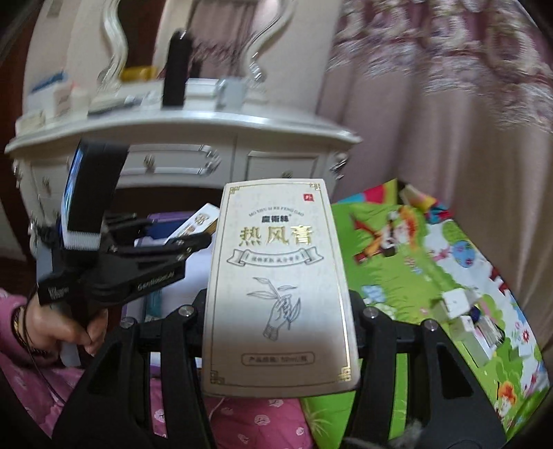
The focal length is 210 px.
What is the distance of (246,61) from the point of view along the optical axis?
696 mm

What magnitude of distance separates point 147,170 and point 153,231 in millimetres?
375

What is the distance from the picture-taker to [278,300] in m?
0.07

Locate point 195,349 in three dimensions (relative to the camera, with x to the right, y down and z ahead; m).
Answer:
(-0.031, 0.050, 0.064)

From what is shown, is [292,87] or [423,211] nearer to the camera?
[423,211]

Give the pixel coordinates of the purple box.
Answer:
[166,221]

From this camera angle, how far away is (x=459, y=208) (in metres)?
0.52

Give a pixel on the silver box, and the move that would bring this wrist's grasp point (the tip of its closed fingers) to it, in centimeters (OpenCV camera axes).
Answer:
(200, 223), offset (-8.6, -2.9, 9.4)

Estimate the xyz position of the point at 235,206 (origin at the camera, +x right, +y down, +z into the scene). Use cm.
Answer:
(-2.0, -0.5, 9.5)

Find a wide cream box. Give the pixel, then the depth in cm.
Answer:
(277, 276), 7.6 cm

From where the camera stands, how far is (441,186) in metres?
0.57

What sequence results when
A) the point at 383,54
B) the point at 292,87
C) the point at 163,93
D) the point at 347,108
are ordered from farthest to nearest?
the point at 292,87
the point at 347,108
the point at 383,54
the point at 163,93

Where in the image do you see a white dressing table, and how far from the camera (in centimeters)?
(207, 128), 44.8 centimeters

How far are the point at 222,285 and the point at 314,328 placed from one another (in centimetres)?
3.7

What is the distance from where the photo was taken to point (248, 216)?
0.300ft

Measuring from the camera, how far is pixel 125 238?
17.0cm

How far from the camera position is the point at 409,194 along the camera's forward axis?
499mm

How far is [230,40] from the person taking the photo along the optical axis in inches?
104.41

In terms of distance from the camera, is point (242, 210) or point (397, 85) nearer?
point (242, 210)

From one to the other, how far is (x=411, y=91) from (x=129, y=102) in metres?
0.91

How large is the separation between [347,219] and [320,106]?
712mm
